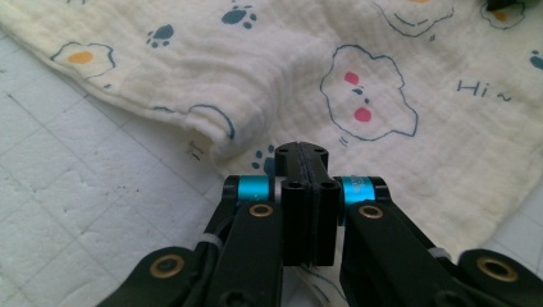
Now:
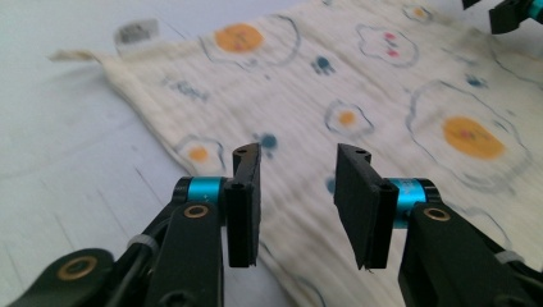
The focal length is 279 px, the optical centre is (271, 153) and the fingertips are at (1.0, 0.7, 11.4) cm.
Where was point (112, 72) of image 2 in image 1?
out of view
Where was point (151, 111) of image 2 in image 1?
[12, 18]
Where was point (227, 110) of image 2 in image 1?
[112, 9]
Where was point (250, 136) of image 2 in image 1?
[145, 35]
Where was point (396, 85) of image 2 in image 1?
out of view
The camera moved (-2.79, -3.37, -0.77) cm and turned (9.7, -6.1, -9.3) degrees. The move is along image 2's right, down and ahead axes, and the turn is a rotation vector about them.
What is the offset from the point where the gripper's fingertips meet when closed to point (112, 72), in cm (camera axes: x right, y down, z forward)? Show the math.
Same point in image 1: out of view, so can't triangulate
Depth ≈ 18.1 cm
Right of the camera ≈ -10.5 cm
Down from the camera ≈ -5.3 cm
From the fingertips = (right, down, depth) − fingertips = (-10.5, -5.3, 18.1) − (1.0, 0.7, 11.4) = (-11.5, -6.0, 6.7) cm
Between the fingers? no
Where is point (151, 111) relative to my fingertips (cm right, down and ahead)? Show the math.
Same point in image 1: (12, 18)
Lens distortion: small
Without the rotation = (12, 18) rotated by (-9.7, 6.1, 9.3) degrees = (95, 49)
Disparity in y = 49 − 111 = -62 px
Pixels from centre = 49 − 153 = -104 px
Depth = (focal length × move down − pixels from centre × move ahead) / disparity = (279 × (-3.37) − (-104) × (-0.77)) / (-62) = (-940.23 − 80.08) / (-62) = -1020.31 / (-62) = 16.5 cm
Right of the camera = (x − centre x) × depth / focal length = (151 − 271) × 16.5 / 279 = -7.1 cm
Down from the camera = (y − centre y) × depth / focal length = (111 − 153) × 16.5 / 279 = -2.5 cm
From the fingertips = (right, down, depth) − fingertips = (-7.1, -2.5, 16.5) − (1.0, 0.7, 11.4) = (-8.1, -3.2, 5.1) cm
Between the fingers? no
